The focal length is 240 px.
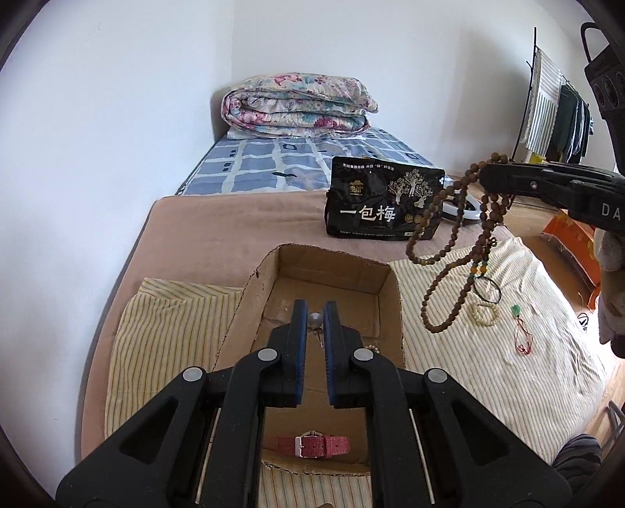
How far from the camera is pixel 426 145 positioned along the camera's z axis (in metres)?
1.662

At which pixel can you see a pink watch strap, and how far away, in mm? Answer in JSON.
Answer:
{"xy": [309, 446], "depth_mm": 144}

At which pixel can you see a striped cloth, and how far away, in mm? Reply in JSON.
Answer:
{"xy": [488, 352], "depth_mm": 269}

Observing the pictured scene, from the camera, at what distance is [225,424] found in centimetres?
4.7

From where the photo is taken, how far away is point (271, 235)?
1.481ft

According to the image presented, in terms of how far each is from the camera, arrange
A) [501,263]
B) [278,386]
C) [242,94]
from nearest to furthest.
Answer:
[278,386]
[501,263]
[242,94]

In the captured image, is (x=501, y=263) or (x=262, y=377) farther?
(x=501, y=263)

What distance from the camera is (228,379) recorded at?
6.9cm

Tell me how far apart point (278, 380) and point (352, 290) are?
0.290 meters

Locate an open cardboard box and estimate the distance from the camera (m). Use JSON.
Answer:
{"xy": [391, 297], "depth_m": 0.295}

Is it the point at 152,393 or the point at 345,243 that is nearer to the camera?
the point at 152,393

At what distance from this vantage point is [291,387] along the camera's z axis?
6.8 cm

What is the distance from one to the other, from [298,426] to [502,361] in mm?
312

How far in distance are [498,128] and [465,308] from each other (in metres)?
2.252

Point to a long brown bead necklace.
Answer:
(446, 247)

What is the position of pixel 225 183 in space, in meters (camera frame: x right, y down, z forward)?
(-0.248, -0.178, 0.639)

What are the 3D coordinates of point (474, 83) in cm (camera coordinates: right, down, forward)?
(131.7, -133.6, 129.2)

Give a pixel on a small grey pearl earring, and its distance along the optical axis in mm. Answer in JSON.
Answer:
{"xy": [315, 319], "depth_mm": 122}

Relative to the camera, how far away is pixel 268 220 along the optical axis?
489 millimetres

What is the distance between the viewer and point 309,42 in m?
1.101

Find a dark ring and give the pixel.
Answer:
(487,290)

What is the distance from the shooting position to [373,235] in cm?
46.0

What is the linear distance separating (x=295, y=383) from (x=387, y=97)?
1.788 metres
